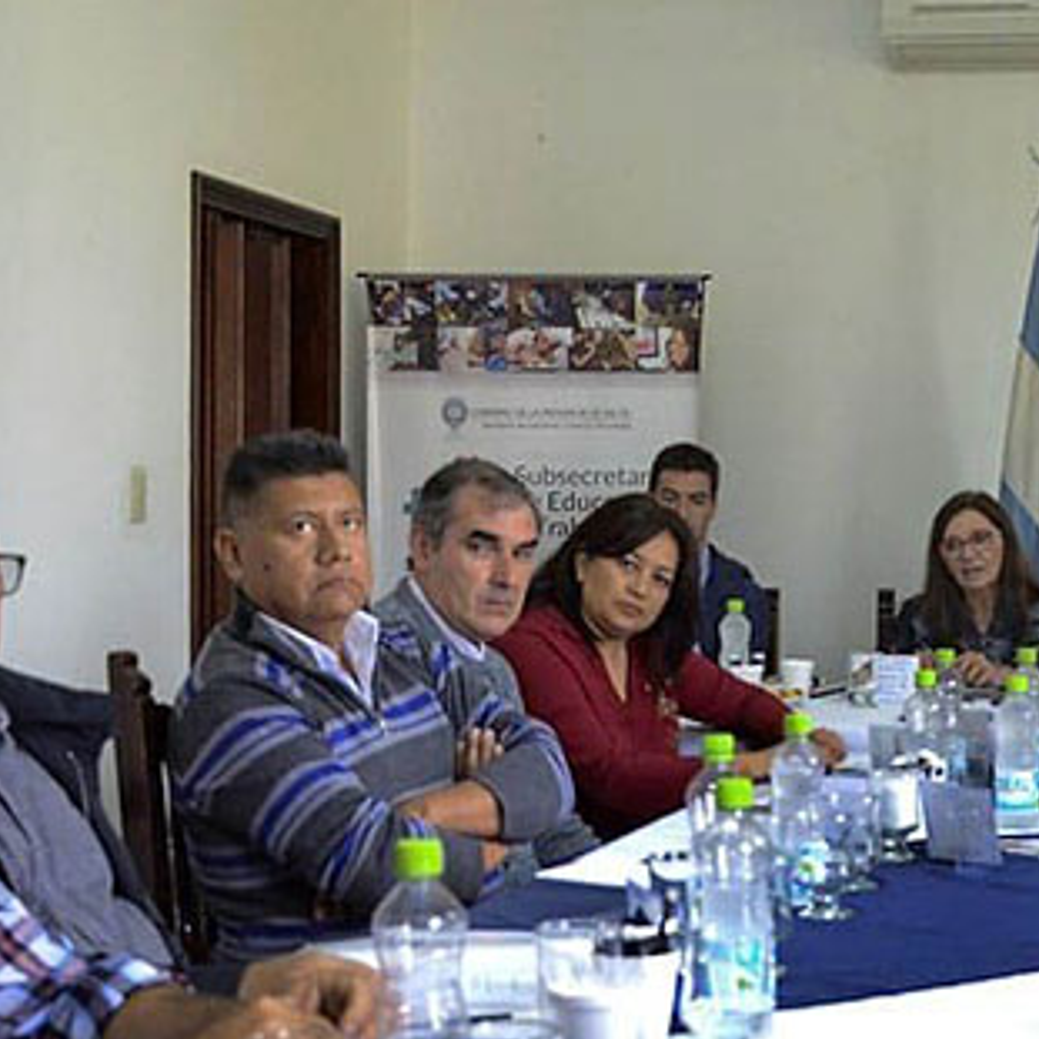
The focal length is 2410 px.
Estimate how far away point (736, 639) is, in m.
6.566
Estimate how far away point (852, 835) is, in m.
3.070
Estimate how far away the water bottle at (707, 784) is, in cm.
289.7
